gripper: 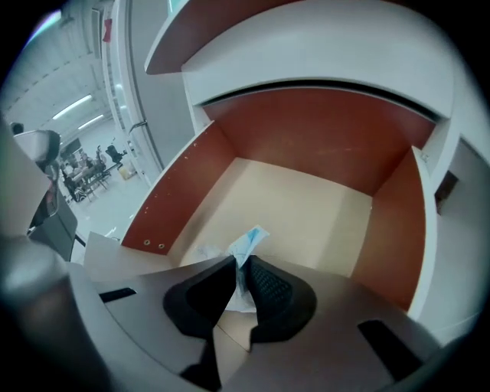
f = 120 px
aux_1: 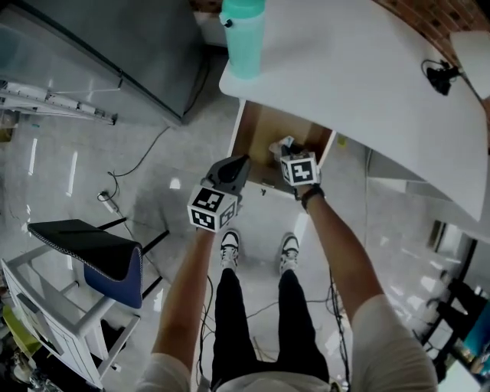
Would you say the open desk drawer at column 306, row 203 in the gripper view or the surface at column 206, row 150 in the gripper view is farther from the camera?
surface at column 206, row 150 in the gripper view

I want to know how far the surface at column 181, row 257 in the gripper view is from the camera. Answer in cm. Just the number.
17.7

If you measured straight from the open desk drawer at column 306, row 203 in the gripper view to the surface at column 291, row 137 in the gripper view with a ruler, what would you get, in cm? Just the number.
9.7

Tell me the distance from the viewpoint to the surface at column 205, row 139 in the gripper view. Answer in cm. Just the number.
18.7

